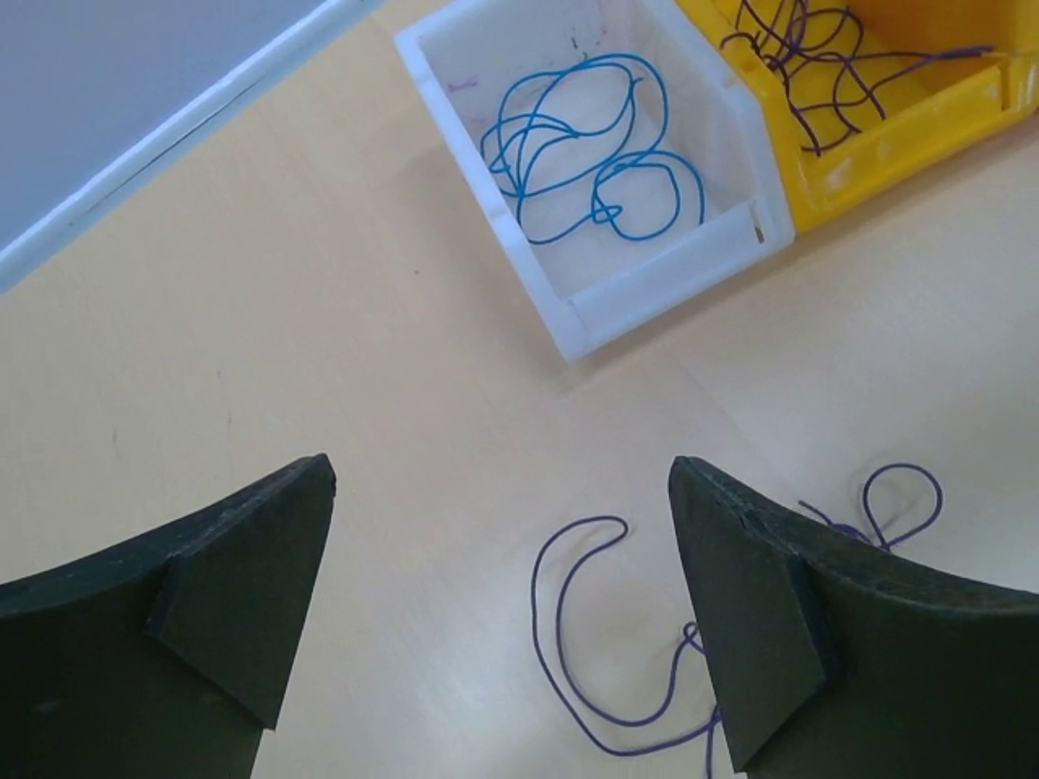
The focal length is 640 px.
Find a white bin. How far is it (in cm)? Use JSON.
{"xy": [572, 31], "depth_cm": 34.5}
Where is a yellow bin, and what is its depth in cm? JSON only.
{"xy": [950, 104], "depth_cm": 27.2}
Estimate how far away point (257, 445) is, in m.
0.357
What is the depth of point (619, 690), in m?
0.279
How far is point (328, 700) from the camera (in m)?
0.308
